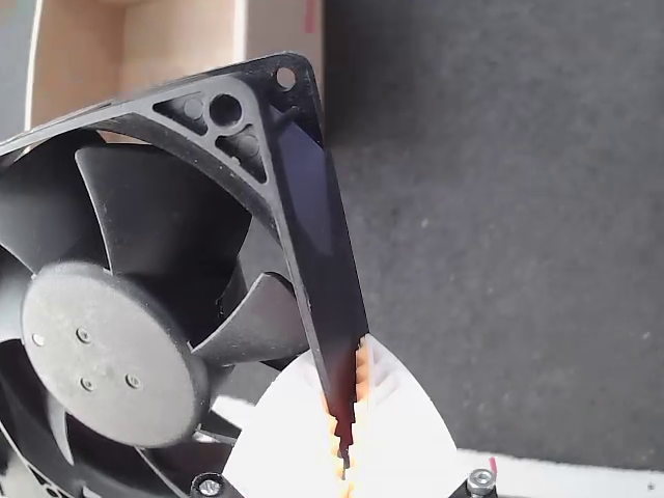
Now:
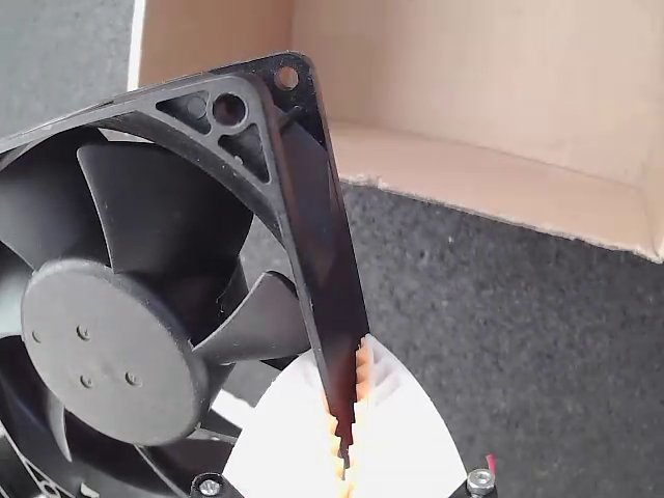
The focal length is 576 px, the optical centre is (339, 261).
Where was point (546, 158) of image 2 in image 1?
hidden
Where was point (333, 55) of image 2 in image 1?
hidden
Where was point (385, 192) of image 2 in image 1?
hidden
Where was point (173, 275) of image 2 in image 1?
moved
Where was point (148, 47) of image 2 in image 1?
[33, 106]
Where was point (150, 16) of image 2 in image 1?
[34, 90]
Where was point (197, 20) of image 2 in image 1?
[59, 92]
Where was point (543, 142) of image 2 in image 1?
hidden
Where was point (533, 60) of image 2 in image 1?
hidden
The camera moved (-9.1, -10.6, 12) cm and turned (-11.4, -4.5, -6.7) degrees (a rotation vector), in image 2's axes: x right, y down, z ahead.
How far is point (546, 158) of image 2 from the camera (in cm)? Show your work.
Match in image 1: hidden, so can't triangulate
Estimated depth ~ 20.4 cm
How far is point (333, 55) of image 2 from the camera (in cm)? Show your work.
Match in image 1: hidden, so can't triangulate
Estimated depth ~ 23.4 cm
